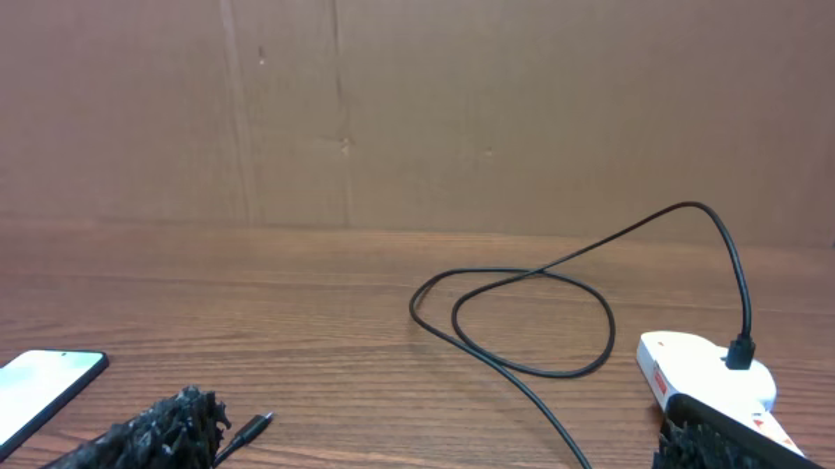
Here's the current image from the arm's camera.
To line up with the phone at pixel x=45, y=377, the gripper must shift left.
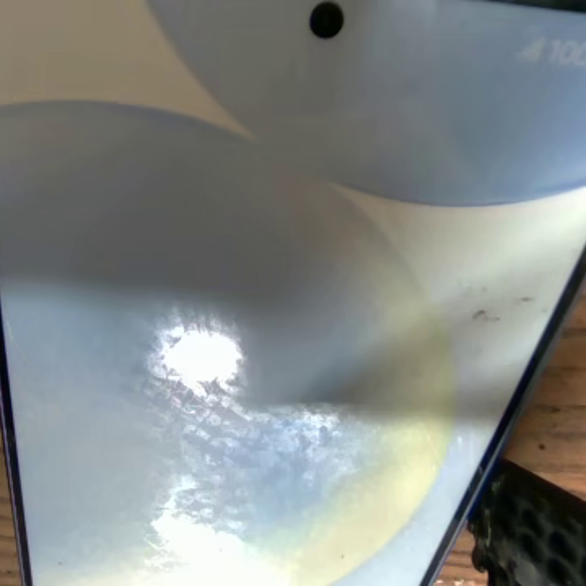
To line up with the phone at pixel x=303, y=184, the gripper must shift right.
